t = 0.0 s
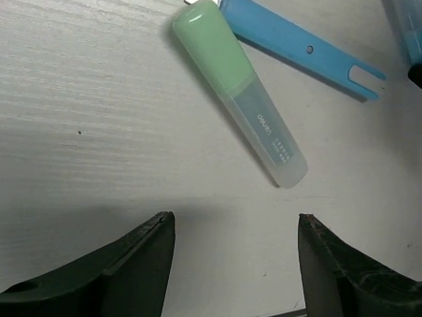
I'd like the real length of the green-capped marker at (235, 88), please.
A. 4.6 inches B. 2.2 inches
A. 4.6 inches
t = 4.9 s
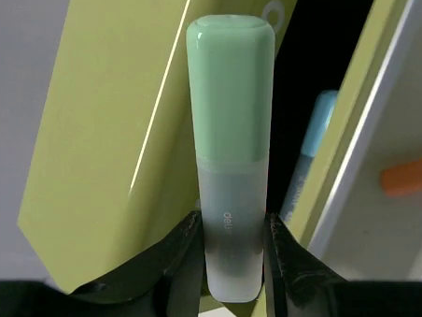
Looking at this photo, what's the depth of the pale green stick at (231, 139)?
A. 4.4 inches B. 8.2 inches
A. 4.4 inches
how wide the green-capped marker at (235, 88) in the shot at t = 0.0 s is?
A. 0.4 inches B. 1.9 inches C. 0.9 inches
C. 0.9 inches
